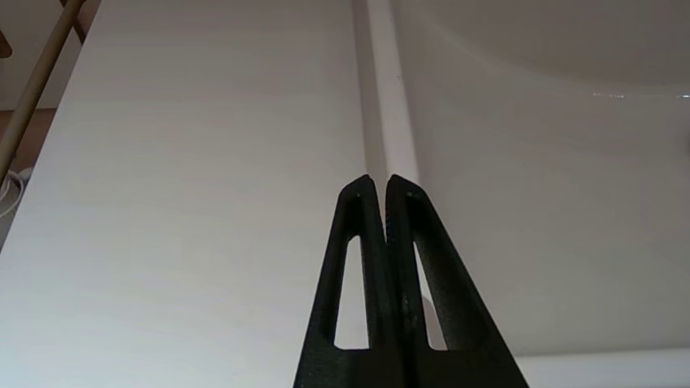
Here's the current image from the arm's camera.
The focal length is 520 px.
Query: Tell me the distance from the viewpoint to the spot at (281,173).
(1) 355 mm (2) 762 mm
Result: (1) 355 mm
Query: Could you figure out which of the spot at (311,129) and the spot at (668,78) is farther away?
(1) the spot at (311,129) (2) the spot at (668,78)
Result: (2) the spot at (668,78)
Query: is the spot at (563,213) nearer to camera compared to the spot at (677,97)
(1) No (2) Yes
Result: (2) Yes
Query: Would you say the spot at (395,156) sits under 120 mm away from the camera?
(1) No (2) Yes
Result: (1) No
